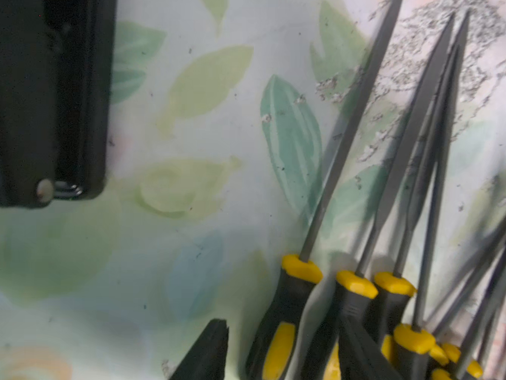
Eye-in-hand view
<question>How far back from the lens is the black-and-yellow rubber handle near column 276, row 335? Answer in cm. Roughly is fine.</question>
<answer>10 centimetres.</answer>
<question>Within 3 centimetres, is the end effector aimed at the black-and-yellow rubber handle near column 276, row 335?</question>
<answer>Yes.</answer>
